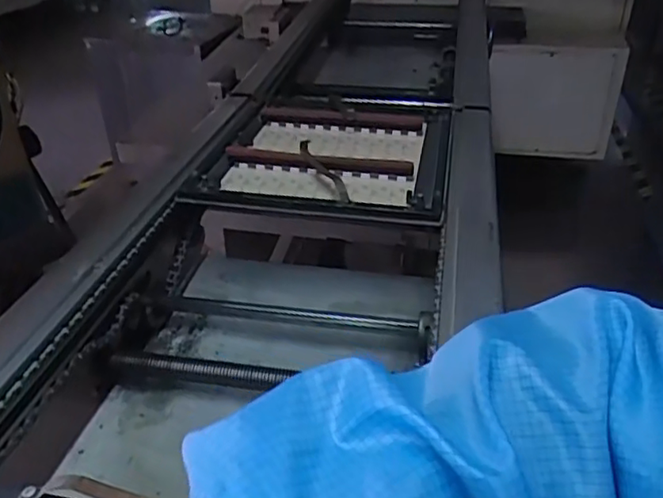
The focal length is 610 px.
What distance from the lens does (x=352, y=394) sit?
0.279m

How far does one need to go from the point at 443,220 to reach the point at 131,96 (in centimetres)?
144.2

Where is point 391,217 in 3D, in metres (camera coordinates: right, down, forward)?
(0.059, -0.031, 0.603)

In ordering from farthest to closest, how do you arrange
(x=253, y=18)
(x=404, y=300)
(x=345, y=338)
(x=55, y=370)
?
(x=253, y=18), (x=404, y=300), (x=345, y=338), (x=55, y=370)

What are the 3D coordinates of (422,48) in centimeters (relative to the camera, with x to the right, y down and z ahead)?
(19.0, -41.7, 128.0)

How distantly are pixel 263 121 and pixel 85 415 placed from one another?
16.44 inches

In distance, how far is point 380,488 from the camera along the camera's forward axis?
0.246m

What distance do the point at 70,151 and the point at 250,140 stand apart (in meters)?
1.542

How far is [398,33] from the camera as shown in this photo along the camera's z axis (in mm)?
1327

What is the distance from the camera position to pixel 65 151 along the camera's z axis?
206.4 centimetres

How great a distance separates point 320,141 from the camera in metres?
0.769

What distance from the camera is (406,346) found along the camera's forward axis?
59.4 centimetres

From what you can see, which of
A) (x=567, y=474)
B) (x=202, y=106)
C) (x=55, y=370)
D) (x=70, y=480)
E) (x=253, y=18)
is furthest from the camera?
(x=253, y=18)

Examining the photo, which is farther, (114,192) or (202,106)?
(114,192)

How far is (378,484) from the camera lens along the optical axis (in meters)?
0.248

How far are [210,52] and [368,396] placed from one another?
54.24 inches

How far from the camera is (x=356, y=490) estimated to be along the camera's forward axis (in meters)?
0.249

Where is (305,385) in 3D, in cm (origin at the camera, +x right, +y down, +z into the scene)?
(-1.2, 6.2, 28.0)

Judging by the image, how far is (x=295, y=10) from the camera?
4.193 ft

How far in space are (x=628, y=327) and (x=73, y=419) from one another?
436 mm

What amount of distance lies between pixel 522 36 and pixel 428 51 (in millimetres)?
461

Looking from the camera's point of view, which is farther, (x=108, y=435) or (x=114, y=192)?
(x=114, y=192)

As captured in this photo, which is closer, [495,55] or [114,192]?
[495,55]
